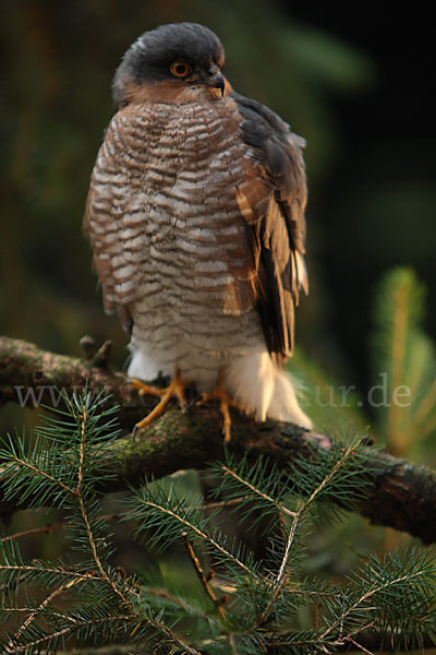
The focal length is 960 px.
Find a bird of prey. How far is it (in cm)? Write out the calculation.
Position in the image: (198, 226)
Opposite edges: (166, 26), (228, 436)
Apparent size = sqrt((228 - 166)^2 + (436 - 26)^2) = 415 px
True size: about 23.0 cm
Depth = focal length * true size / apparent size = 960 * 23.0 / 415 = 53.2 cm
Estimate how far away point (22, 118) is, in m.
0.653
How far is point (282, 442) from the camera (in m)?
0.520
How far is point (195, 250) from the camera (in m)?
0.519
